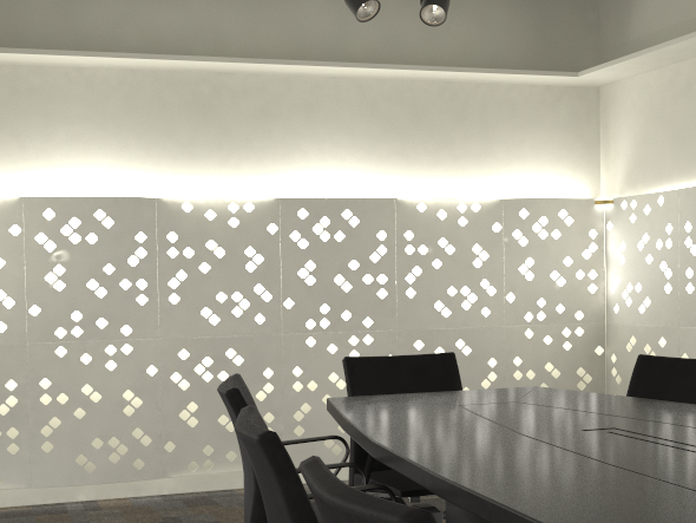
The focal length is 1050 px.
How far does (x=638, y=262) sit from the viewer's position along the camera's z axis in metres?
5.35

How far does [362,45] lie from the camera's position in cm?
533

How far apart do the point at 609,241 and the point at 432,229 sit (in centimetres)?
99

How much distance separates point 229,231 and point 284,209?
29 cm

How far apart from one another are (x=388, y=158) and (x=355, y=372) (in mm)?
2050

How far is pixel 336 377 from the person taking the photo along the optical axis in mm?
5241

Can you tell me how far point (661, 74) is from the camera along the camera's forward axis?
5.31 meters

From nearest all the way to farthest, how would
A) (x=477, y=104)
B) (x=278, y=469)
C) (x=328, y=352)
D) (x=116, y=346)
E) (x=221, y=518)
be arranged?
(x=278, y=469), (x=221, y=518), (x=116, y=346), (x=328, y=352), (x=477, y=104)

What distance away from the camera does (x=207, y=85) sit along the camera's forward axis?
5.04 meters

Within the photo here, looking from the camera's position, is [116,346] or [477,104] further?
[477,104]

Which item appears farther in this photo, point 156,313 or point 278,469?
point 156,313

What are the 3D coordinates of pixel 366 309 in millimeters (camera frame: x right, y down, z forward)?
(89, 239, 5162)

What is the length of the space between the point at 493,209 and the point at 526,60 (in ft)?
2.78

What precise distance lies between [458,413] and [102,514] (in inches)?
91.1

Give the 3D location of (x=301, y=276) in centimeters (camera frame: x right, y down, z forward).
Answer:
(-23, 8, 519)

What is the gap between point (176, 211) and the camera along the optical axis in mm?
4839

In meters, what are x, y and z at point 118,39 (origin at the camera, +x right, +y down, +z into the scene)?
(-1.07, -1.04, 4.89)

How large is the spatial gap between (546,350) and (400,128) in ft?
4.52

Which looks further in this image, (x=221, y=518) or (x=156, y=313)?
(x=156, y=313)

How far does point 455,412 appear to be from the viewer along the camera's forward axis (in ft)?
9.24

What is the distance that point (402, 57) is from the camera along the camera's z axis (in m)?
5.40

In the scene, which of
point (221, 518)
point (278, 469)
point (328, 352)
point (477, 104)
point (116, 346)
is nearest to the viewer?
point (278, 469)

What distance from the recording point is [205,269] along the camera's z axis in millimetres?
5015
